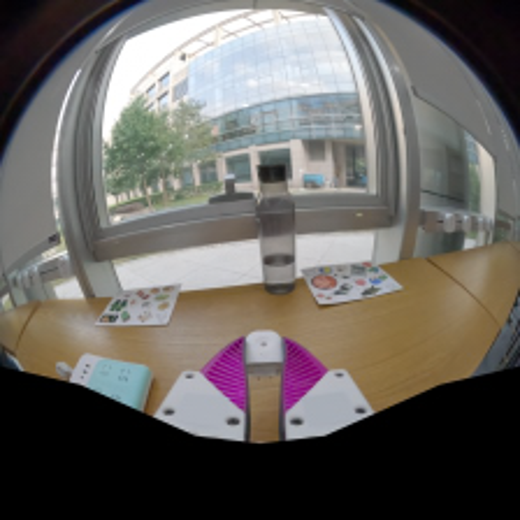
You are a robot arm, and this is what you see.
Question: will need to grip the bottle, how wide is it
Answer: 64 mm.

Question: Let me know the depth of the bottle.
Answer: 349 mm.

